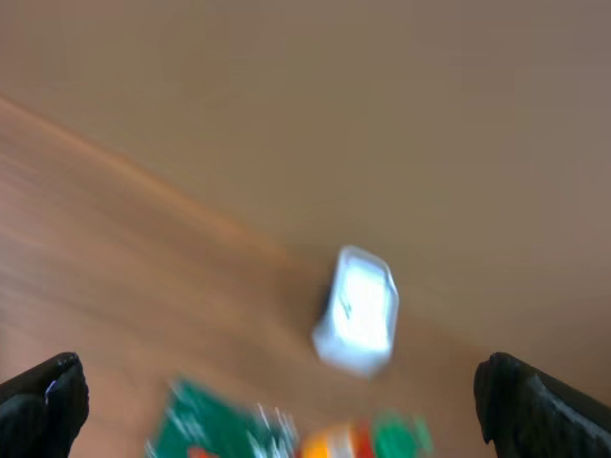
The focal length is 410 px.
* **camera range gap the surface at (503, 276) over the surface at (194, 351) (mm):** 135
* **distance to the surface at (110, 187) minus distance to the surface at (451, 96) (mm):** 106
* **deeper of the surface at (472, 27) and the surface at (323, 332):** surface at (323, 332)
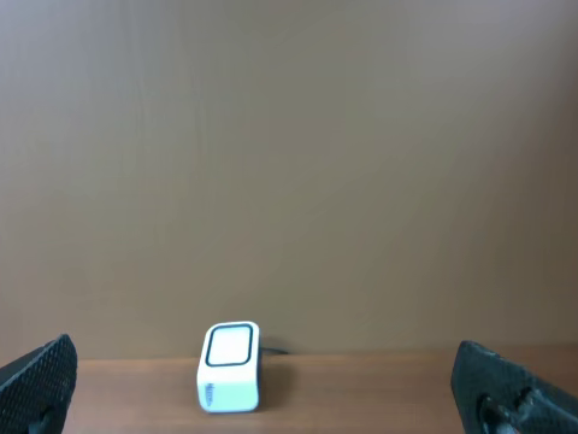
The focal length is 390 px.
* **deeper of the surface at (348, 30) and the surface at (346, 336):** surface at (346, 336)
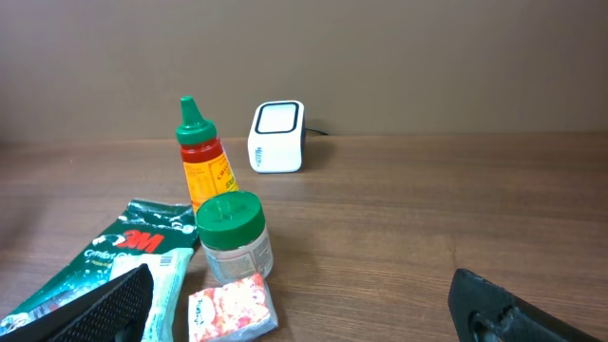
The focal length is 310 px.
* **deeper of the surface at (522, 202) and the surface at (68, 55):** surface at (68, 55)
